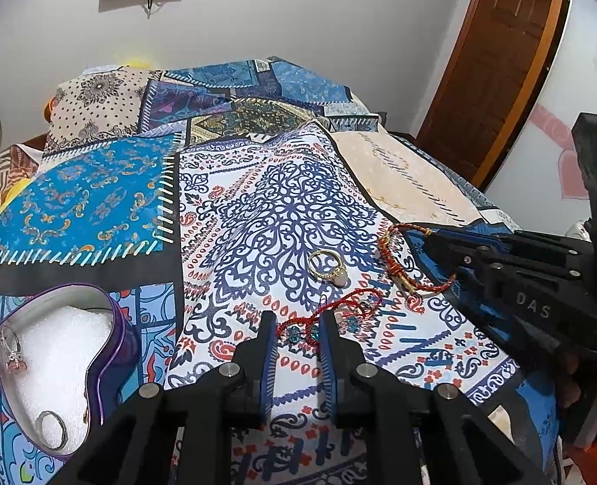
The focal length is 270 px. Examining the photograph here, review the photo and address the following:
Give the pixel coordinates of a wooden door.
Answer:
[493, 61]

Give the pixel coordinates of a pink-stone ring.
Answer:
(13, 351)

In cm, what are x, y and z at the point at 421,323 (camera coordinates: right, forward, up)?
(6.7, 12.8, -4.3)

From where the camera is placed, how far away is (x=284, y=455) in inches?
2.88

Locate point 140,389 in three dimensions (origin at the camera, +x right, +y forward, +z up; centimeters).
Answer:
(-4.8, 6.0, -4.4)

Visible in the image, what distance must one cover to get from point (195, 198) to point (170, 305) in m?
0.107

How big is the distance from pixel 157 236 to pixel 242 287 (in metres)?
0.105

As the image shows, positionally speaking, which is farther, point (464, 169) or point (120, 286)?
point (464, 169)

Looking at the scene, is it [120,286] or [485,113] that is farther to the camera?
[485,113]

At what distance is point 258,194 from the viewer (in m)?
0.194

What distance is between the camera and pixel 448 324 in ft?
0.410

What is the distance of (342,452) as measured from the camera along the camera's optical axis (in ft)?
0.243

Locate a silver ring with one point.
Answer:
(53, 426)

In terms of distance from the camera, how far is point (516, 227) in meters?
0.272

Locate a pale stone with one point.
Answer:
[327,267]

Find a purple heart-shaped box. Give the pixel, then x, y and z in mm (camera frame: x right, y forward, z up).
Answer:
(95, 364), at (-96, 88, -56)

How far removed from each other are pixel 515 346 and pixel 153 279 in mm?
230

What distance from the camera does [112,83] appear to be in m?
0.375

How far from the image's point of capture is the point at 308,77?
644 millimetres

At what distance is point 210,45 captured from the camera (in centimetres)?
102.0

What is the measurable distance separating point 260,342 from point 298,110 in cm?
46.6

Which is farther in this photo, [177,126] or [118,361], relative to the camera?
[177,126]
